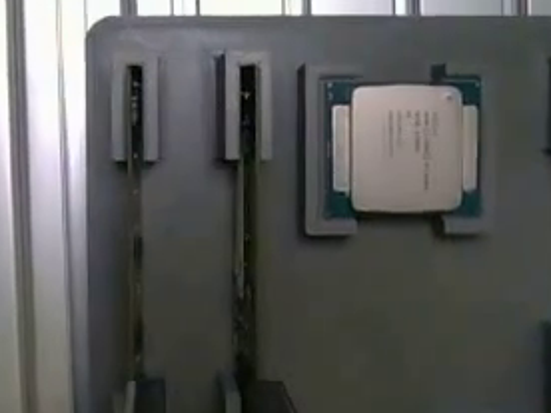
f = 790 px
i need the depth for the grey holder at [388, 356]
[millimetres]
From the viewpoint of this photo, the grey holder at [388, 356] is 288 mm away.
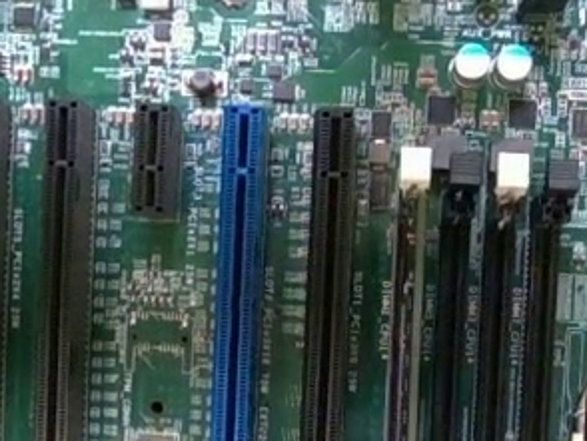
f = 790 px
i need the depth for the motherboard at [164, 390]
[millimetres]
From the viewpoint of this photo, the motherboard at [164, 390] is 185 mm away.
